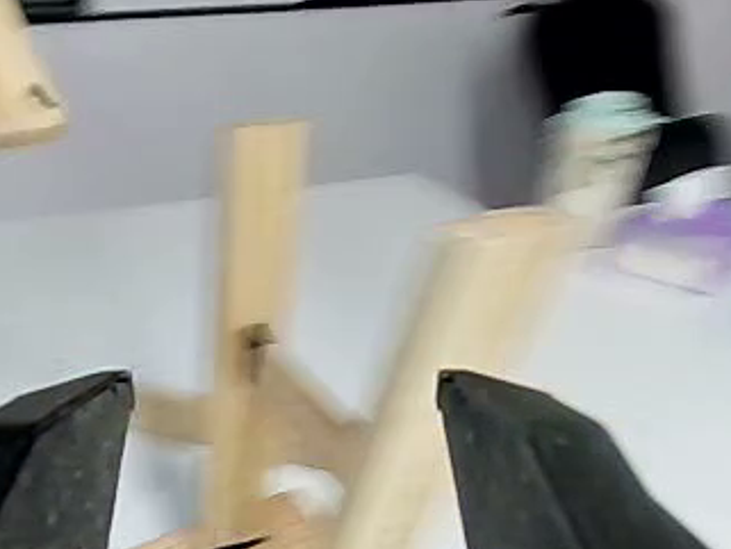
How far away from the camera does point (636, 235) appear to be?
0.73 m

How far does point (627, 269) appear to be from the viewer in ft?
2.42

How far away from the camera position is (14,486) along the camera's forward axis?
63 millimetres

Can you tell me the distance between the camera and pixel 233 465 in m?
0.33

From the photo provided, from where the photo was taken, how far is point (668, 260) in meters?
0.71

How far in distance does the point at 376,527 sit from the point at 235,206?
0.15m

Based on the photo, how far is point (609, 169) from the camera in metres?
0.77

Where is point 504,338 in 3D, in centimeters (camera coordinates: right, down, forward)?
(4.0, 1.9, 20.3)

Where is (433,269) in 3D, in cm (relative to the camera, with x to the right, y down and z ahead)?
(1.9, -0.1, 19.5)

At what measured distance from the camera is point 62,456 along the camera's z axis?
7.4 cm

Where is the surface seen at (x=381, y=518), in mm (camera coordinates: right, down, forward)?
(5, 83, 230)

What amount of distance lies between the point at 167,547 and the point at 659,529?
337 mm

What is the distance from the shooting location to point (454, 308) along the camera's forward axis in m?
0.19

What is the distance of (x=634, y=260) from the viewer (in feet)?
2.40
